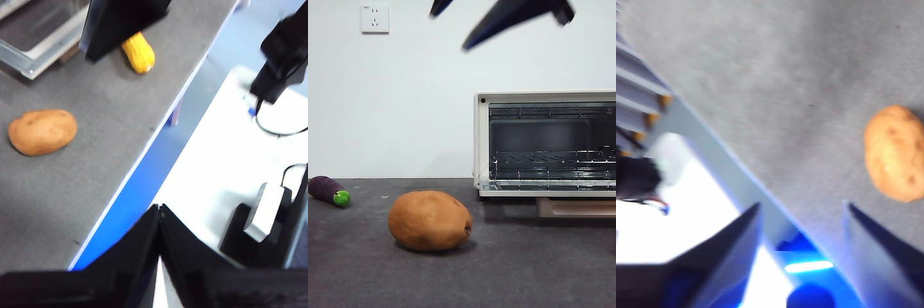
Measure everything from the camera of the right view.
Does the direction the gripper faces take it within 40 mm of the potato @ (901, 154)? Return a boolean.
false
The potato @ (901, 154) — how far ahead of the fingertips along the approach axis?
12.9 cm
